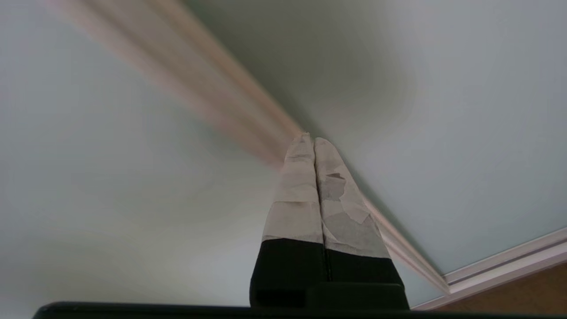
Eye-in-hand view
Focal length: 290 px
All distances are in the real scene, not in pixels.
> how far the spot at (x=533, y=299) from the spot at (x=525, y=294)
18 millimeters
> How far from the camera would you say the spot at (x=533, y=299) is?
717 millimeters
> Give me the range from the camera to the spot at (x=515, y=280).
716 millimeters
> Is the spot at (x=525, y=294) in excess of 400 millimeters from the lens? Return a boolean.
true
